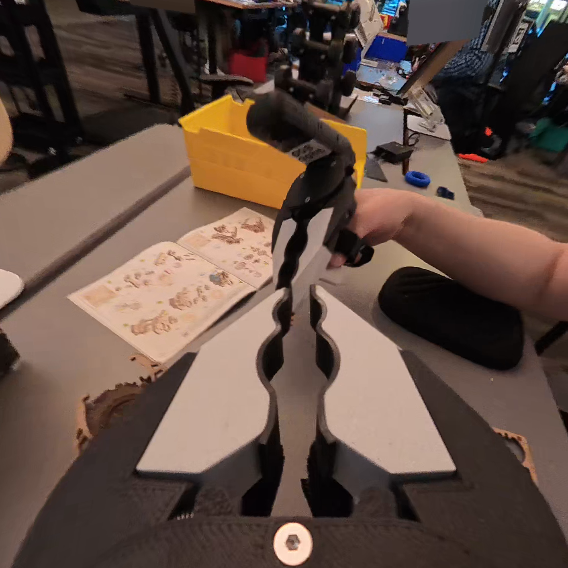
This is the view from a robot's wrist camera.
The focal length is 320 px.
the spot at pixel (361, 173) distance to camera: 25 in
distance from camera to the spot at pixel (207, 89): 156 in
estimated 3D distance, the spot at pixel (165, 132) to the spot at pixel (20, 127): 77 in
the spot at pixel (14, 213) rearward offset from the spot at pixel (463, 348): 4 in
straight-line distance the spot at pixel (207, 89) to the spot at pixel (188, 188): 156 in
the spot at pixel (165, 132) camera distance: 31 in
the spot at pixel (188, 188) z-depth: 23 in
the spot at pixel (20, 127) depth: 84 in
